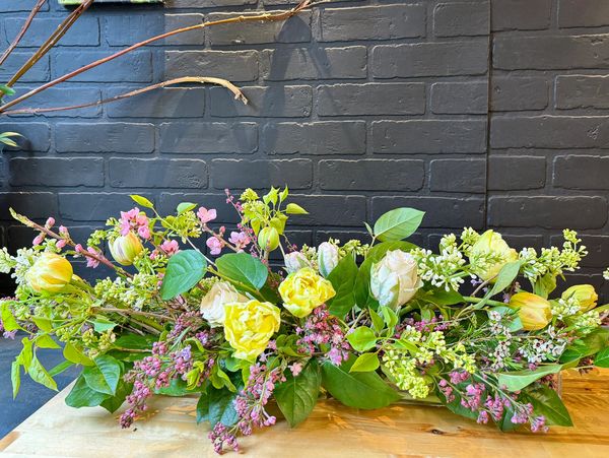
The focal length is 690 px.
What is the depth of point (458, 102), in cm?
116.4
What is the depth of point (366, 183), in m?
1.205
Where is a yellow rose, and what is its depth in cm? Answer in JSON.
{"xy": [250, 327], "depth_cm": 80.5}
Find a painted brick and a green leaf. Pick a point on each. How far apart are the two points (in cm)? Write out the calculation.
Painted brick: at (429, 136), depth ≈ 118.0 cm
Green leaf: at (357, 387), depth ≈ 87.1 cm
Gap in the image plane ≈ 38.6 cm
Depth gap = 118.0 − 87.1 = 30.9 cm
Straight-line distance = √(gap in the image plane² + depth gap²) = √(38.6² + 30.9²) = 49.4 cm
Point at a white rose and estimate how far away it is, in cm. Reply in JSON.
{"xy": [395, 279], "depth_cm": 82.9}
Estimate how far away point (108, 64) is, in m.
1.236
